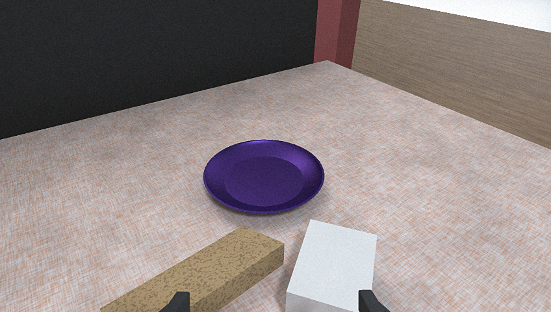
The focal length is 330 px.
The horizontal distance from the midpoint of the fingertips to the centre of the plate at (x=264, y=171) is 0.23 m.
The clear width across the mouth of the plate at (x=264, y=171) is 0.14 m.
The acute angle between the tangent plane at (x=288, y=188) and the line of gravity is 90°.
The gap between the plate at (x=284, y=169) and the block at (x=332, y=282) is 0.04 m.
